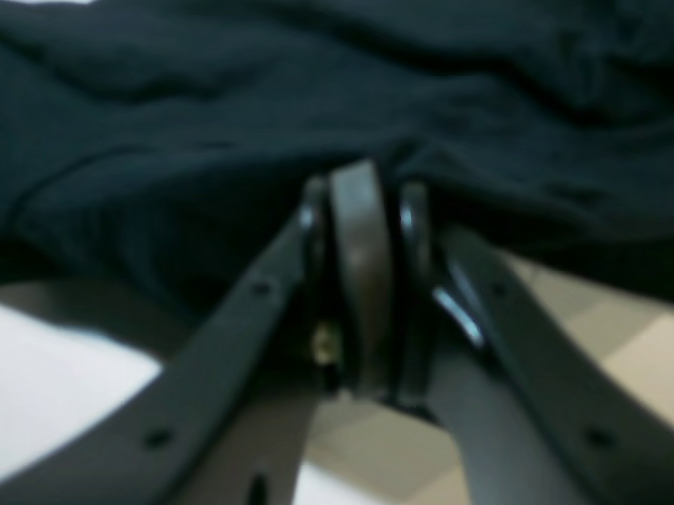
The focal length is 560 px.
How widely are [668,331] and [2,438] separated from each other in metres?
0.250

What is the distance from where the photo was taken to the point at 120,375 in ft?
0.724

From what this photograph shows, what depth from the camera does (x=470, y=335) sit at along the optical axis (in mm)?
77

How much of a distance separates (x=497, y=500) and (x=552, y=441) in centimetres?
2.4

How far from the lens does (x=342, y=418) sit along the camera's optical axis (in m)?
0.201

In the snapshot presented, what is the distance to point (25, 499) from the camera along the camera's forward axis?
1.98 inches

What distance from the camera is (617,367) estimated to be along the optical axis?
0.189 metres

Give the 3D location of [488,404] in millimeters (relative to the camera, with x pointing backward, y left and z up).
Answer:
(-73, -20, -20)

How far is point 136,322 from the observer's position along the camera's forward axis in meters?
0.224

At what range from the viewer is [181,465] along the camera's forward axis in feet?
0.178

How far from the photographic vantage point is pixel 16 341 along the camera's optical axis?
236 millimetres

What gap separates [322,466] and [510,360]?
14.4cm

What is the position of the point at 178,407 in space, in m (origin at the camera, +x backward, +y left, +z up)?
(-0.064, 0.017, -0.017)

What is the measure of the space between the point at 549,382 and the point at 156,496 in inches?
1.67

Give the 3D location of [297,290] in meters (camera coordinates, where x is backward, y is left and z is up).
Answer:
(-0.088, 0.006, -0.006)

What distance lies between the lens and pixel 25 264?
0.225m
